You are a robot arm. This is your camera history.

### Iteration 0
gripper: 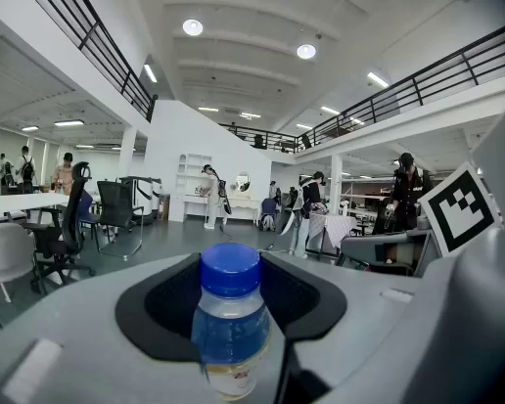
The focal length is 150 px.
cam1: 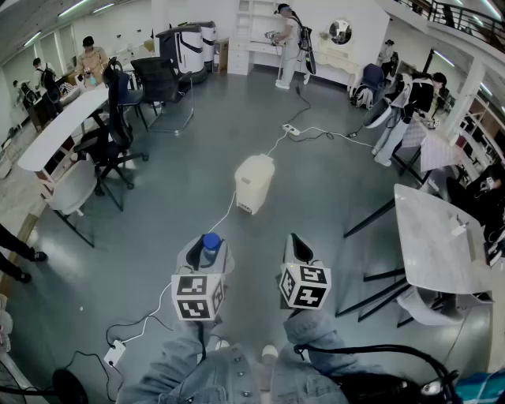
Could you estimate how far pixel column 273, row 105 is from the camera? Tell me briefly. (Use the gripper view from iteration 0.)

Pixel column 273, row 105 sits about 24.6 ft away.

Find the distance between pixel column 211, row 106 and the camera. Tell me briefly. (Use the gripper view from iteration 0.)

Roughly 24.5 ft from the viewpoint.


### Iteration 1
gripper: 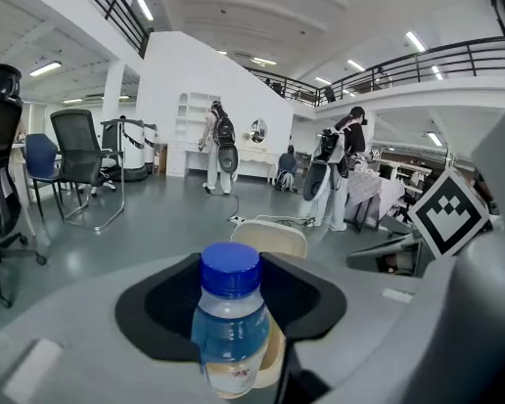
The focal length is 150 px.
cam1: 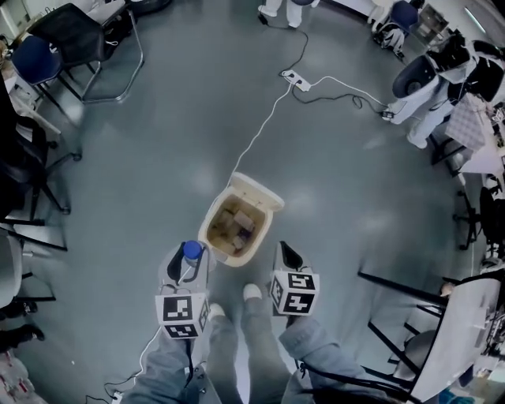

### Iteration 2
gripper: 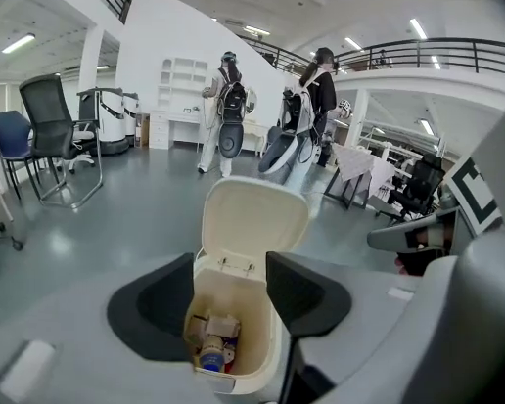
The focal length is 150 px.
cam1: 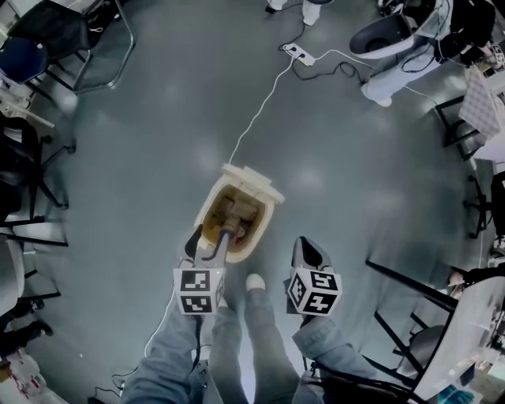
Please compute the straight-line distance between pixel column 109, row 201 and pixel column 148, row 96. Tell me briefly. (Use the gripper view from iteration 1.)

That's roughly 9.1 ft.

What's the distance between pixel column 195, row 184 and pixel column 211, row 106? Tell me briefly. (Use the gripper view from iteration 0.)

Estimated: 20.6 ft.

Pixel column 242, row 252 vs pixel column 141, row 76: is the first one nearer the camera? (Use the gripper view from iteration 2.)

yes

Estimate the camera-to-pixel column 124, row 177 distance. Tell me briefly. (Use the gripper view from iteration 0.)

Roughly 7.9 ft.

